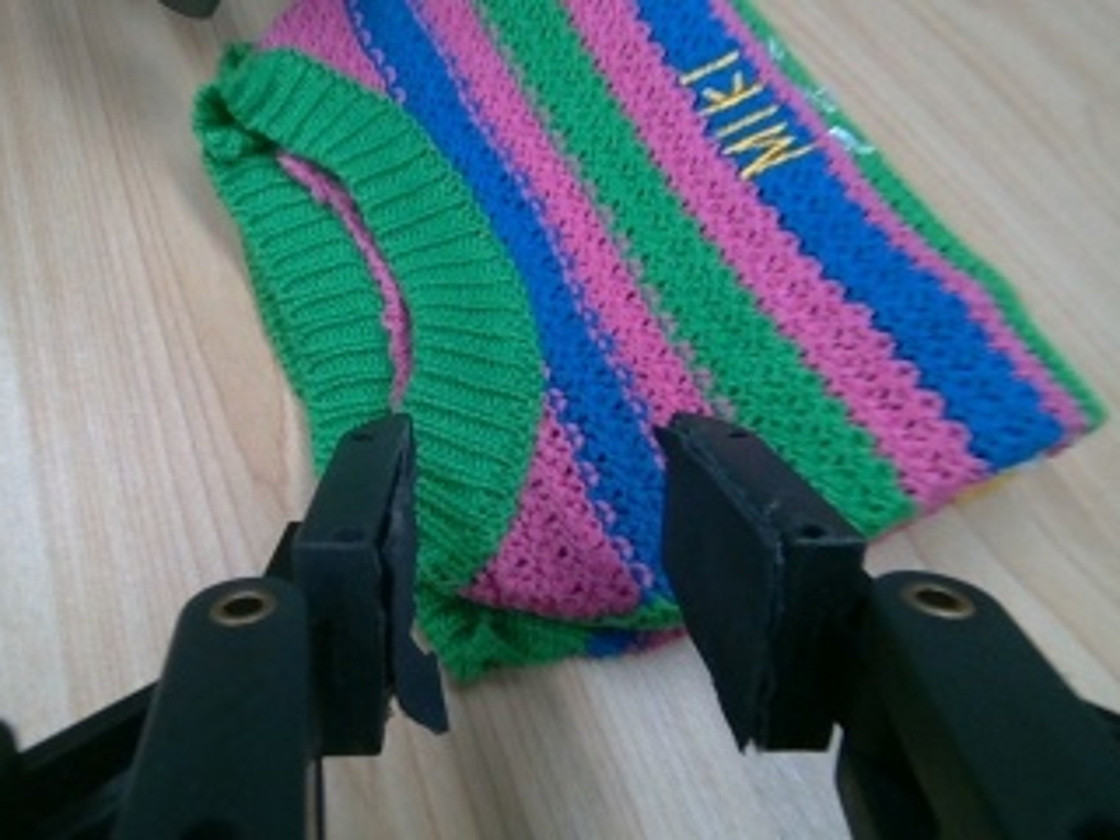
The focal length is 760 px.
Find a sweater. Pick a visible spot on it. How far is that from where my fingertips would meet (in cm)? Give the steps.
Where the fingertips would meet: pixel (538, 463), depth ≈ 11.2 cm
Sweater: pixel (715, 278), depth ≈ 15.1 cm
Ahead = object depth − fingertip depth = 15.1 − 11.2 = 3.9 cm
Right of the fingertips ≈ 3.8 cm
Down from the fingertips ≈ -3.5 cm
Straight-line distance = √(ahead² + right² + down²) = √(3.9² + 3.8² + (-3.5)²) = 6.5 cm
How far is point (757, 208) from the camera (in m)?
0.15
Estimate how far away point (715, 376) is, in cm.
13.2
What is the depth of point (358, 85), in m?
0.17
